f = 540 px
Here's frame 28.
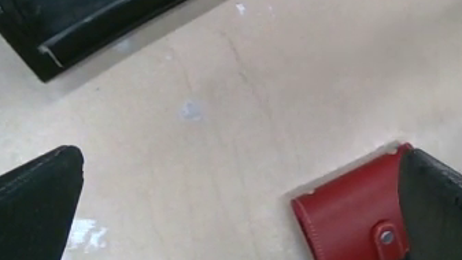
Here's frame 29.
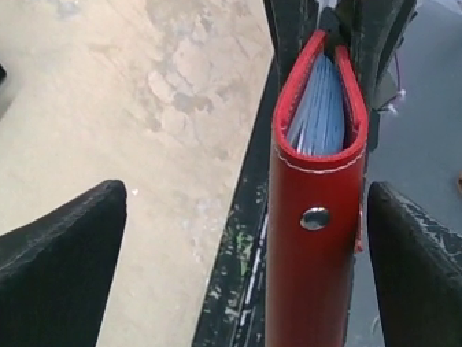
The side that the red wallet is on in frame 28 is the right.
